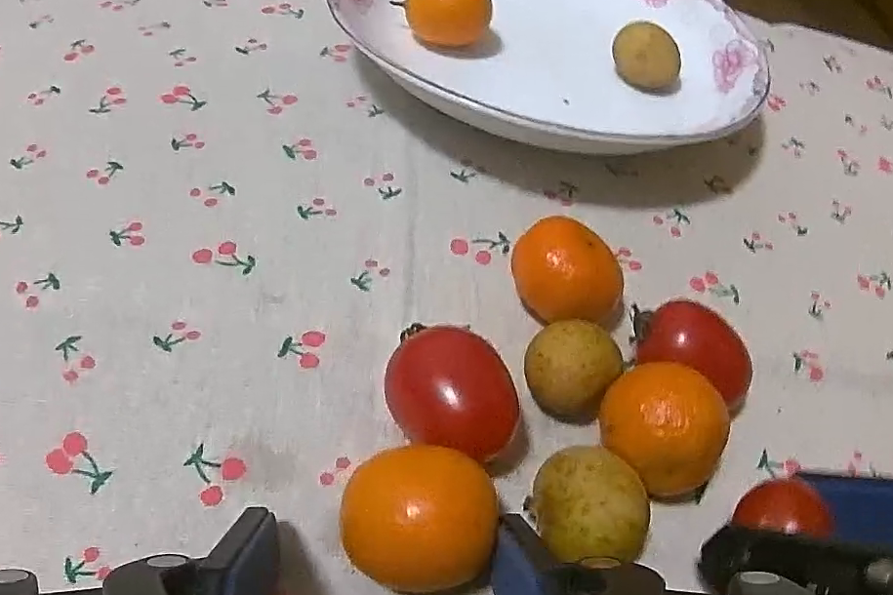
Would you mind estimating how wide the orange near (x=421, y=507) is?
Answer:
3.4 cm
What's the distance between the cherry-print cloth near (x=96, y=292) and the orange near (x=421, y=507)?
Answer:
12.1 cm
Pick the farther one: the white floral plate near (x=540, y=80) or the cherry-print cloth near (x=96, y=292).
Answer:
the white floral plate
